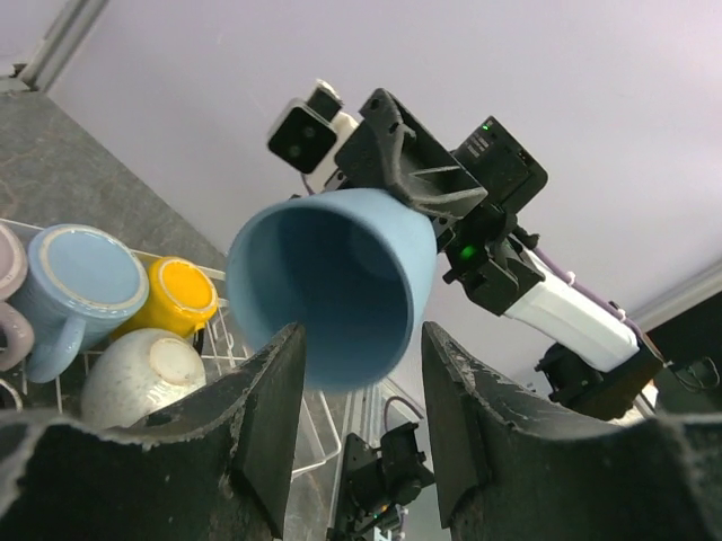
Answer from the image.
- How far off is the spot at (684, 192) from whoever took this picture?
- Approximately 28.6in
- How far do you reckon the spot at (243, 383) is from the spot at (227, 326)?
- Approximately 24.5in
- Which has more distance from the camera: the spot at (310, 148) or the spot at (88, 198)?
- The spot at (88, 198)
- Find the depth of the spot at (243, 383).
- Approximately 3.6in
- Which of the spot at (227, 326) or the spot at (370, 425) is the shorter distance from the camera?
- The spot at (227, 326)
- does the spot at (32, 266) sit further than 30in away from the lens
Write 1 for yes and 0 for no.
- 0
